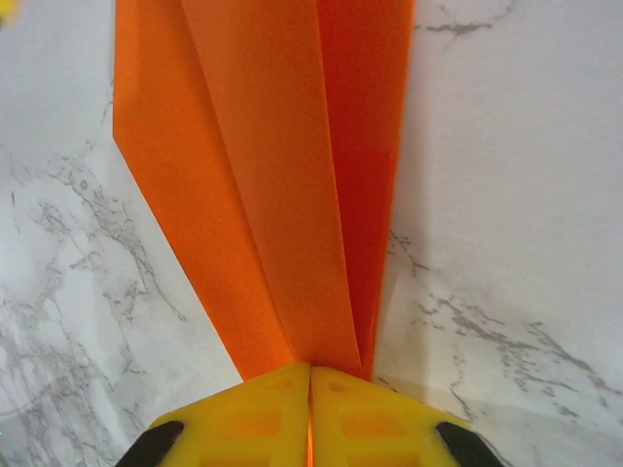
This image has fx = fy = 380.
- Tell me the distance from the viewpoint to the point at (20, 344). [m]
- approx. 0.223 metres
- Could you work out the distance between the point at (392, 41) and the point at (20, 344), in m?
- approx. 0.260 metres
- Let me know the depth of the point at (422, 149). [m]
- approx. 0.071 metres
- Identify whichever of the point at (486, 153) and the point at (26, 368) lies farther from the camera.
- the point at (26, 368)
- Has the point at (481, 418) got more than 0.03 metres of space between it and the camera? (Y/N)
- Y
